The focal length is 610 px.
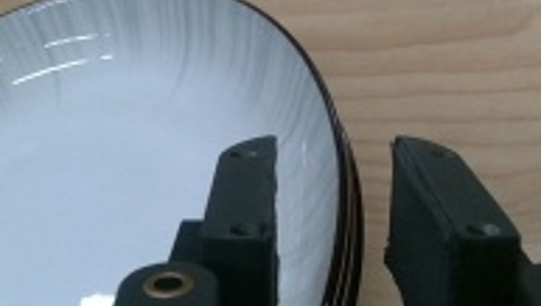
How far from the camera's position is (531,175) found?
6.36 inches

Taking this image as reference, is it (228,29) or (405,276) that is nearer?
(405,276)

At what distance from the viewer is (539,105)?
17.3 cm

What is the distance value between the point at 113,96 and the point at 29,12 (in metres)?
0.039

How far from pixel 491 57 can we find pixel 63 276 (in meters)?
0.145

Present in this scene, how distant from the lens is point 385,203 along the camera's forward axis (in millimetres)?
171

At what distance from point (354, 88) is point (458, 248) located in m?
0.131

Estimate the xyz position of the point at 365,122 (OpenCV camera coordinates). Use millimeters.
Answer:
(30, -10, 190)

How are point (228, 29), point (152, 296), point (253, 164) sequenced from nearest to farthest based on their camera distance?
point (152, 296), point (253, 164), point (228, 29)

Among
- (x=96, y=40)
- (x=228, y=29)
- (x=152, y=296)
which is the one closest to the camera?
(x=152, y=296)

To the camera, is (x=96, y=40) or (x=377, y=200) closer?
(x=377, y=200)

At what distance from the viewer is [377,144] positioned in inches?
7.22

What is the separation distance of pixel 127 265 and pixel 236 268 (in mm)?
106

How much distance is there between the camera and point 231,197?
8.4 cm

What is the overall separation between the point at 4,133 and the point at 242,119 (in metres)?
0.088

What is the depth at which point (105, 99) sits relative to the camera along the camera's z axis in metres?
0.198

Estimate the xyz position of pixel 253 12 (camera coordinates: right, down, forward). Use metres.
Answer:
(-0.004, -0.037, 0.161)

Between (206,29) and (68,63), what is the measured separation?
5.3 cm

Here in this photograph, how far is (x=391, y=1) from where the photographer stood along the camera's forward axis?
218 millimetres

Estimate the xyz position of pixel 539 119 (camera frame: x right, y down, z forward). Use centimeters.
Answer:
(7.6, -1.0, 17.0)

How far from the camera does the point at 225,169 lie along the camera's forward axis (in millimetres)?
92

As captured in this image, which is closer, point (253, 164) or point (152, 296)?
point (152, 296)

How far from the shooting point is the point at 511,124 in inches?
6.79
